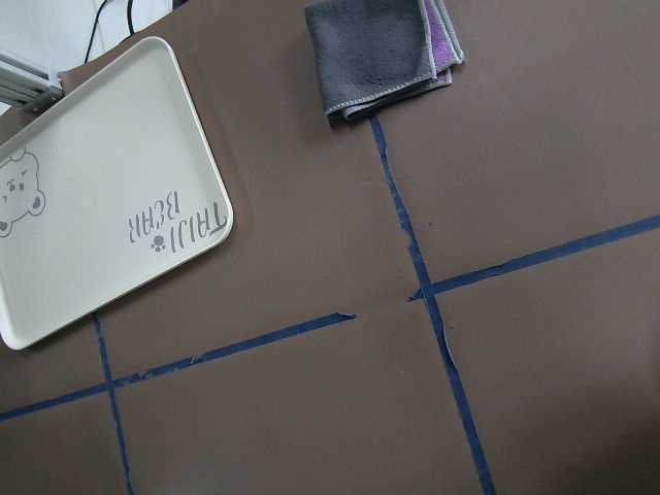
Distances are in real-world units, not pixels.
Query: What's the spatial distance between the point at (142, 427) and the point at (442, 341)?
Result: Around 0.359 meters, point to point.
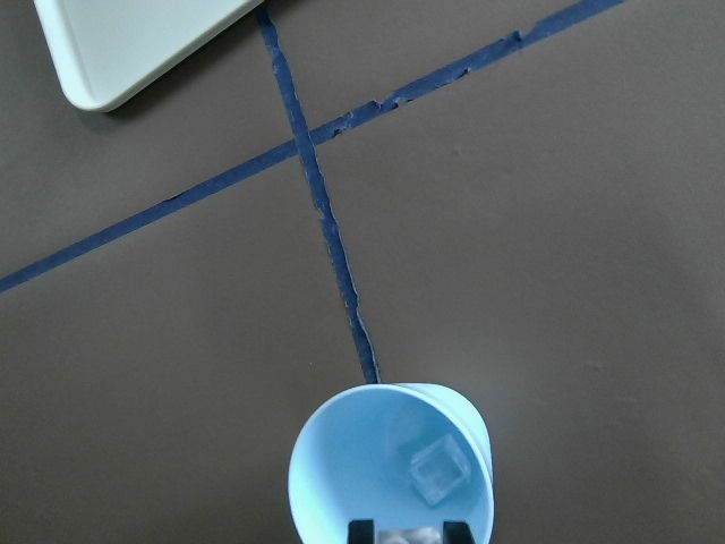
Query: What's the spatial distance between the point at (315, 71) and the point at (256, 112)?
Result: Around 0.044 meters, point to point.
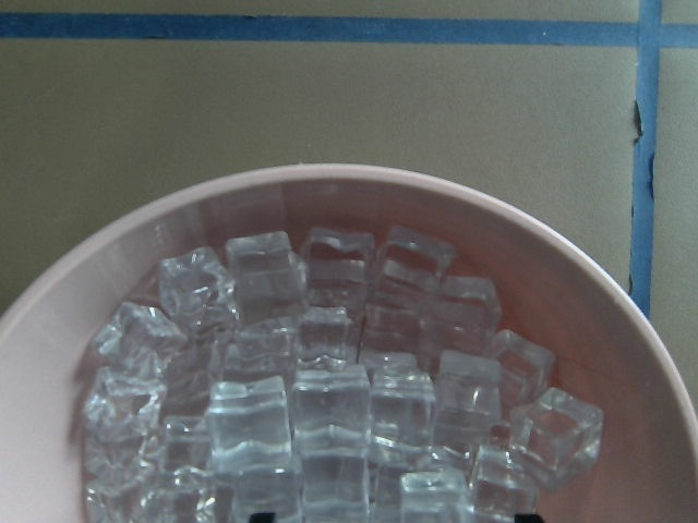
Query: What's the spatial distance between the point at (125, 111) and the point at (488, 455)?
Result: Around 0.193 meters, point to point.
